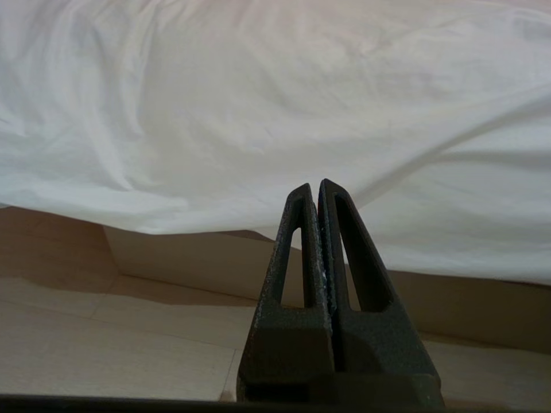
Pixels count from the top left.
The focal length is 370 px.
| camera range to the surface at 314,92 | 47.4cm. |
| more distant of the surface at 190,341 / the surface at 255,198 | The surface at 190,341. |
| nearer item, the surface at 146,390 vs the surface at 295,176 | The surface at 295,176. |
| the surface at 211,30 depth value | 51.0cm. |
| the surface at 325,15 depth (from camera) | 53.9cm. |
